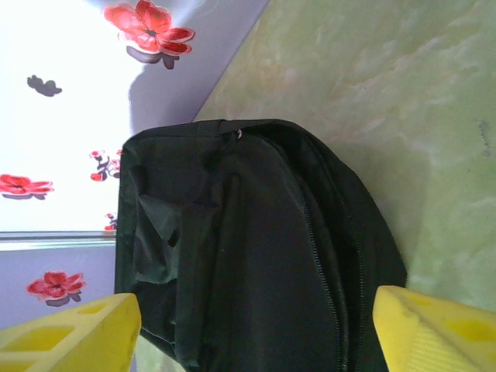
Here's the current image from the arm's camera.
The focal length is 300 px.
From the tips of the fingers, how far is it to the zip near column 310, row 232 in inches? Round it. Number only.
=> 4
